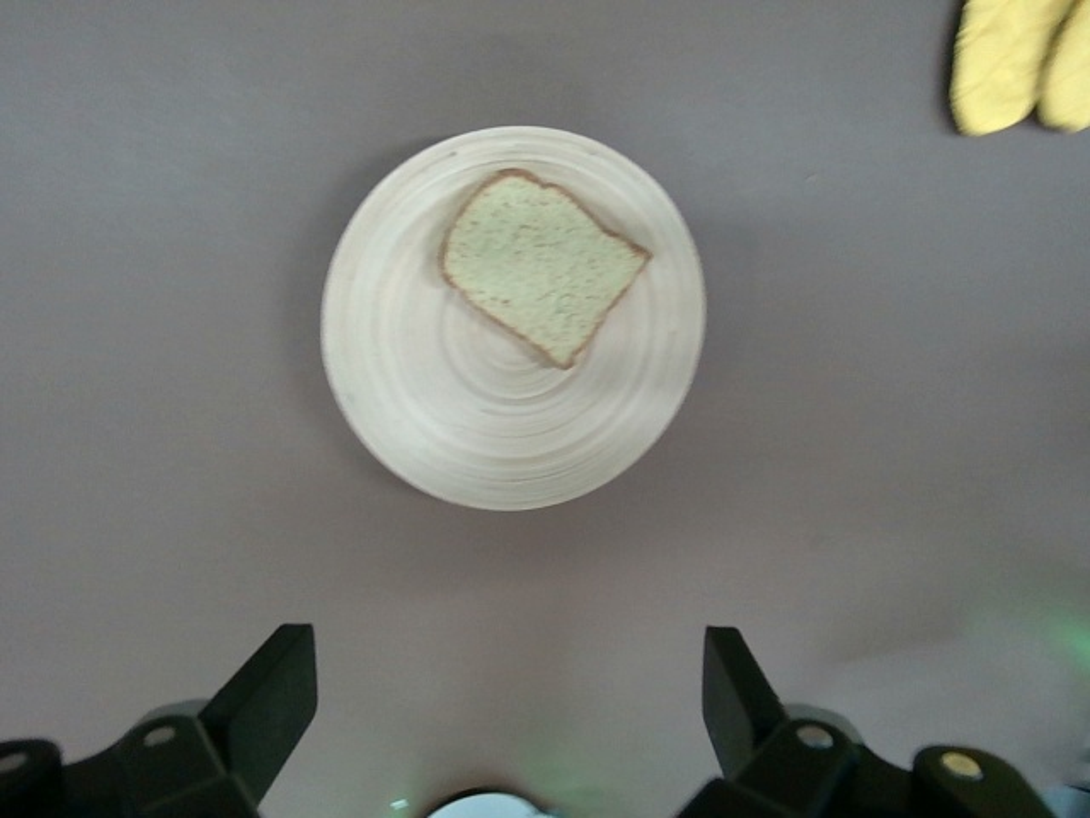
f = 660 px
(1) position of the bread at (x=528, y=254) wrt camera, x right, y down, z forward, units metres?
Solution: (-0.016, -0.121, 0.496)
